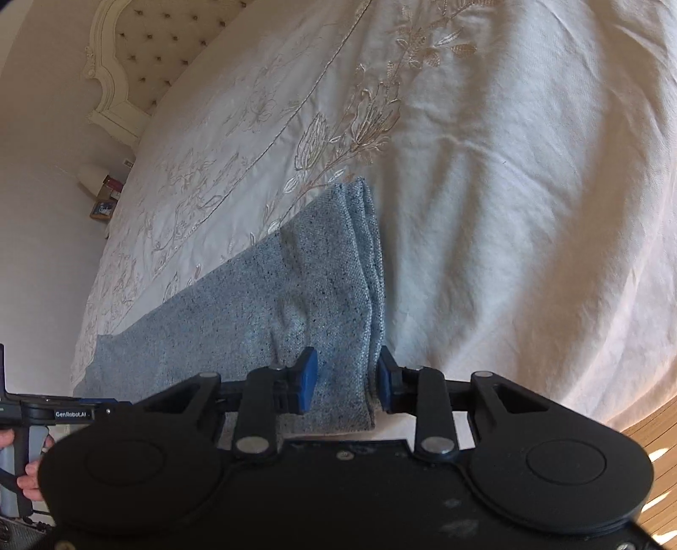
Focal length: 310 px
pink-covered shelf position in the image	pink-covered shelf not visible
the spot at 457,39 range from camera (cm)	15.3
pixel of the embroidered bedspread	508,169
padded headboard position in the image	140,51
